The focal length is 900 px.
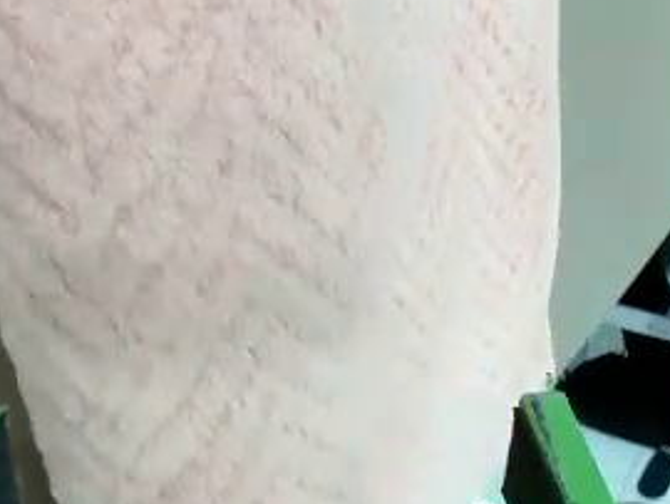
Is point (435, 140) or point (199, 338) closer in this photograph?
point (199, 338)

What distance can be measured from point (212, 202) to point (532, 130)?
132 millimetres

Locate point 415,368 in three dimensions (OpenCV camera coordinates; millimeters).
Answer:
(19, 27, 208)

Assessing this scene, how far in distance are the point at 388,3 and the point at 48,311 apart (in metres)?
0.086

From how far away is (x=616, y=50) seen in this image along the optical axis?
489mm

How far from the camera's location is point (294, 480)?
0.180 meters

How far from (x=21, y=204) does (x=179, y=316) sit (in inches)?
1.37

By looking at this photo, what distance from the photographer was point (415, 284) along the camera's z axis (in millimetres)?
203

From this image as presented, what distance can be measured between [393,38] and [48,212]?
7.8cm

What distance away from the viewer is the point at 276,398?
0.171m

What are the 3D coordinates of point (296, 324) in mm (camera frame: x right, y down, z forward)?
(-7, 14, 169)

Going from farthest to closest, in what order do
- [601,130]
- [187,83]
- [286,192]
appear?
1. [601,130]
2. [286,192]
3. [187,83]

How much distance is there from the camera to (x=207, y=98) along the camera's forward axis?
0.140m

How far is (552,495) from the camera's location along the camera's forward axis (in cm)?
13.4

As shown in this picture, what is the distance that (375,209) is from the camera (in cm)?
17.8

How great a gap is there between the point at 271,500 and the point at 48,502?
6.3 cm

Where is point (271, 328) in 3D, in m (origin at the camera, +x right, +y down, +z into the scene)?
(-0.012, 0.014, 0.165)

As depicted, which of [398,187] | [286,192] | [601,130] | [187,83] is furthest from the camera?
[601,130]

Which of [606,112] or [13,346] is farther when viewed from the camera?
[606,112]

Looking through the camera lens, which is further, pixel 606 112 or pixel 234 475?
pixel 606 112

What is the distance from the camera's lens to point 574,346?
20.68 inches

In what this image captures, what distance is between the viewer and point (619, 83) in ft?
1.661

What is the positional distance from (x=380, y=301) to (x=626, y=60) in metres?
0.380
